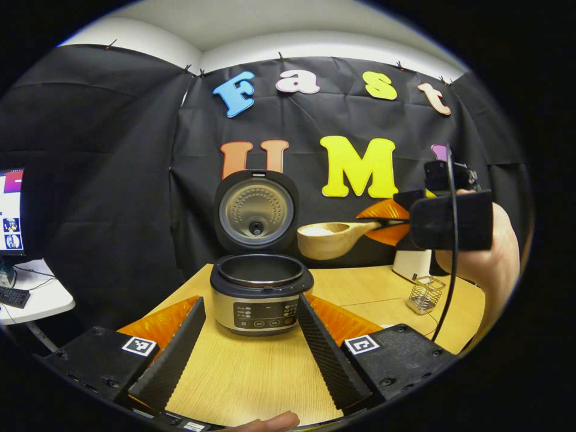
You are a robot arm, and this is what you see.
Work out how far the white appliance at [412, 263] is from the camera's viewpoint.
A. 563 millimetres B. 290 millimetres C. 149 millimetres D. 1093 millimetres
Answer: A
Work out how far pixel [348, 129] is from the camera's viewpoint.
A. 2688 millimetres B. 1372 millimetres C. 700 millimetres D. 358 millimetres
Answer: C
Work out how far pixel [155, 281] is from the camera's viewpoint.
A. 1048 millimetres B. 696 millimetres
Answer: B
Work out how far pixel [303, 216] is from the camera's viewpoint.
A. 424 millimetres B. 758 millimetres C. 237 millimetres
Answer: B
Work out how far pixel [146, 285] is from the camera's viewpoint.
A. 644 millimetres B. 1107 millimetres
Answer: A
